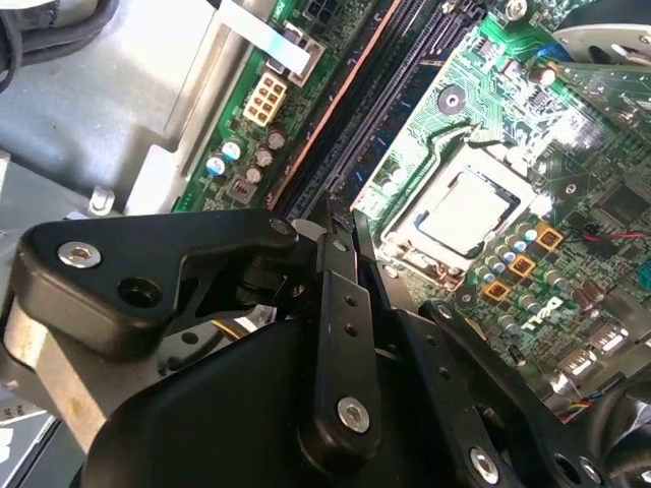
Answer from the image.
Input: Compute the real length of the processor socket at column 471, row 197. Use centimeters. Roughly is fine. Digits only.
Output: 7
